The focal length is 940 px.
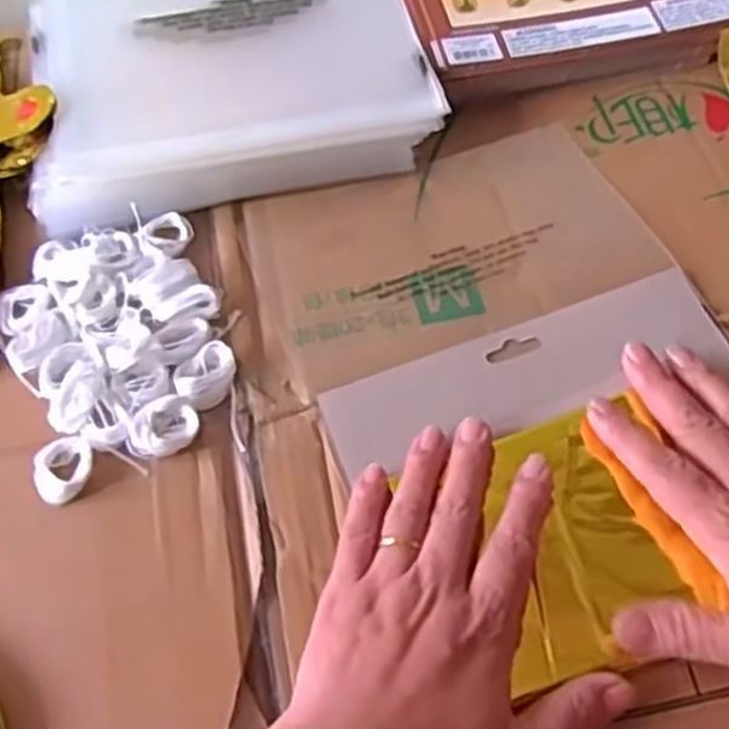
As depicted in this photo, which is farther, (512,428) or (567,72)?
(567,72)

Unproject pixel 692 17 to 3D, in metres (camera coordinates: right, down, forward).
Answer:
(0.193, -0.205, 0.539)

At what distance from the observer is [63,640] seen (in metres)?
0.395

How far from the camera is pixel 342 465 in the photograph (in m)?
0.427

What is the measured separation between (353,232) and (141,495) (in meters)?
0.178

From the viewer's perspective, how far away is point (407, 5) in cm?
56.4

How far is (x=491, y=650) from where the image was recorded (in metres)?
0.355

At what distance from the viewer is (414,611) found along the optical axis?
0.361m

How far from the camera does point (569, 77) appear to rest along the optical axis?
1.779 feet

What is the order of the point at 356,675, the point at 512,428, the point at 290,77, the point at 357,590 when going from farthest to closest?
the point at 290,77 → the point at 512,428 → the point at 357,590 → the point at 356,675

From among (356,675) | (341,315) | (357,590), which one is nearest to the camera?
(356,675)

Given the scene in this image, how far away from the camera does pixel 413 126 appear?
0.502 meters

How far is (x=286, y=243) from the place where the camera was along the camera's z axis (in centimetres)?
50.2

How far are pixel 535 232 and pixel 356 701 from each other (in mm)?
265

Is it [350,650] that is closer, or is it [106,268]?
[350,650]

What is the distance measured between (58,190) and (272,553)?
0.222m

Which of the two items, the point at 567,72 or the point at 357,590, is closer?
the point at 357,590

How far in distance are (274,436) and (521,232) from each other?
0.172 m

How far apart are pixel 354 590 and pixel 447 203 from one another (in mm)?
229

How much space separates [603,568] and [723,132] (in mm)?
281

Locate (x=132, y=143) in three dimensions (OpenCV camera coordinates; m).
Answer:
(-0.125, -0.120, 0.503)

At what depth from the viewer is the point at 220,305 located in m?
0.475

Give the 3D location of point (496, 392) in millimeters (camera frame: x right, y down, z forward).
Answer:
(62, 13, 441)
